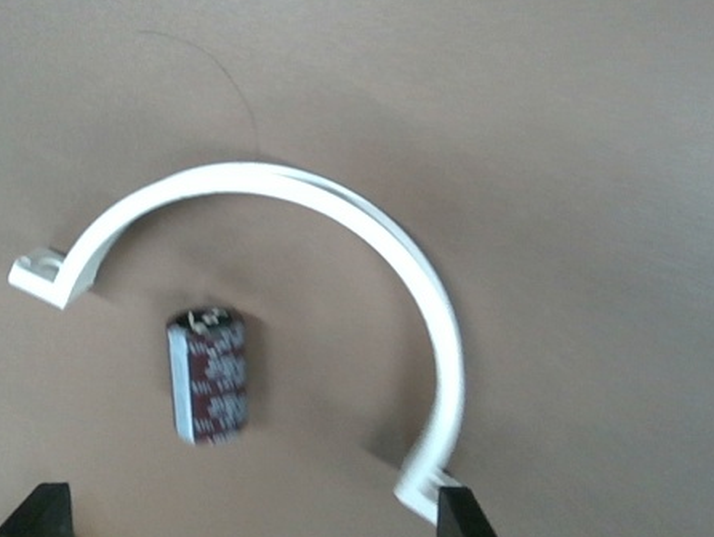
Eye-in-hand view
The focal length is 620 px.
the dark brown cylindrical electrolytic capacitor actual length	5 centimetres
